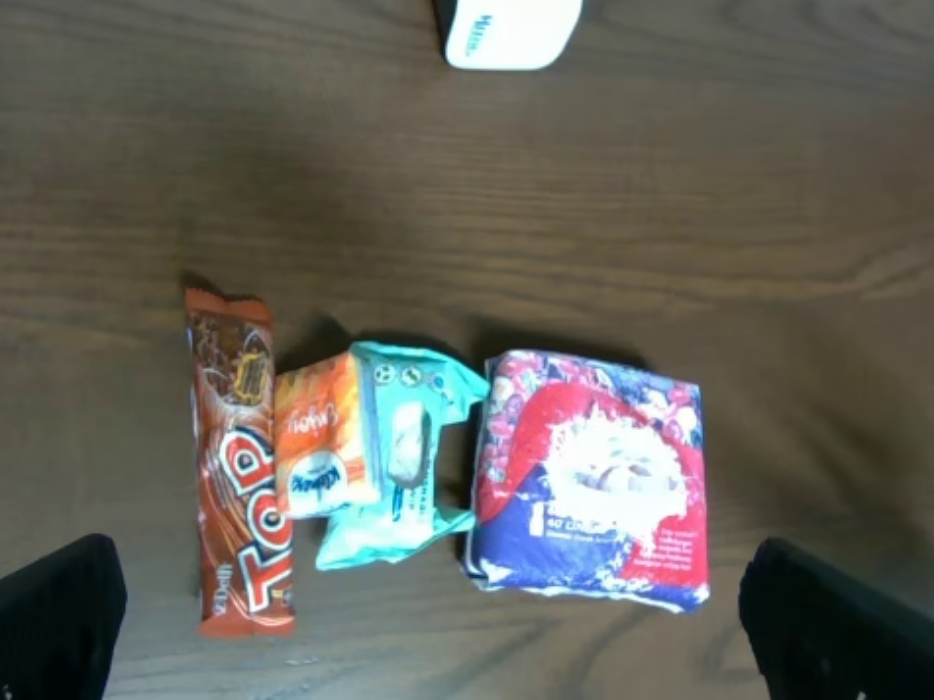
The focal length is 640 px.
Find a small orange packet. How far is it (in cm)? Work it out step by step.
Pixel: (326, 481)
Endpoints: (318, 363), (329, 512)
Span in the image = sqrt((329 - 318)^2 + (512 - 363)^2) = 149 px
Real span: about 7.4 cm
Depth = focal length * real span / span in the image = 640 * 7.4 / 149 = 31.8 cm
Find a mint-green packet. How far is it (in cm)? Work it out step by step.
Pixel: (430, 387)
Endpoints: (392, 561), (425, 350)
Span in the image = sqrt((425 - 392)^2 + (561 - 350)^2) = 214 px
Real span: about 11.4 cm
Depth = focal length * real span / span in the image = 640 * 11.4 / 214 = 34.1 cm
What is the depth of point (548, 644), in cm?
36.5
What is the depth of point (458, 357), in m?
0.394
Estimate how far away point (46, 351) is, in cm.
33.2
